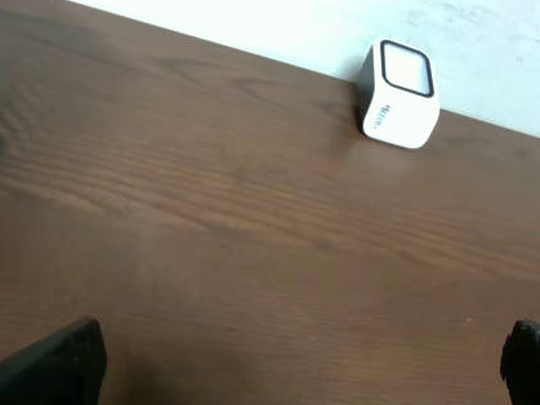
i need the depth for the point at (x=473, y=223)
44.0 cm.
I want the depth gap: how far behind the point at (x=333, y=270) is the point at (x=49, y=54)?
10.3 cm.
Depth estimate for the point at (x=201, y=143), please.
40.2 cm.
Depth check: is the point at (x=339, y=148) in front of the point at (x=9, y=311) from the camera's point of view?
No.
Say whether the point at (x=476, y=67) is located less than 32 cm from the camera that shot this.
No.
